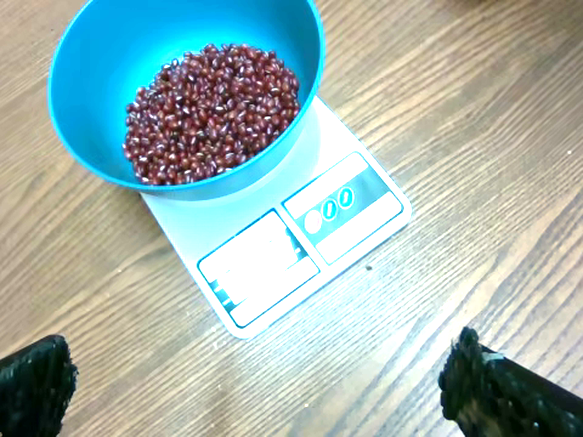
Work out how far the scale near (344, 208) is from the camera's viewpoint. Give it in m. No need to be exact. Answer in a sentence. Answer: By my estimate, the scale near (344, 208) is 0.28 m from the camera.
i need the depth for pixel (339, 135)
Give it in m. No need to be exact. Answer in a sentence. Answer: Pixel (339, 135) is at a depth of 0.29 m.
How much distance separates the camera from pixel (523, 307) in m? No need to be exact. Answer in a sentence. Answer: The photo places pixel (523, 307) at a depth of 0.27 m.
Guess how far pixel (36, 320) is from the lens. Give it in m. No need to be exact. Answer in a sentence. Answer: From the lens, pixel (36, 320) is about 0.29 m away.
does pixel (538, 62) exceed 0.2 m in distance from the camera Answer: yes
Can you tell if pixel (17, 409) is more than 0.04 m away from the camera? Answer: yes
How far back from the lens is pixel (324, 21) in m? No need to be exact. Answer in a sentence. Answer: Pixel (324, 21) sits 0.35 m from the camera.
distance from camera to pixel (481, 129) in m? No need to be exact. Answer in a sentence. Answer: Pixel (481, 129) has a depth from the camera of 0.31 m.
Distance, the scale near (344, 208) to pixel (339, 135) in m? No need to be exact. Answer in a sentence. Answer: Pixel (339, 135) lies at a distance from the scale near (344, 208) of about 0.06 m.
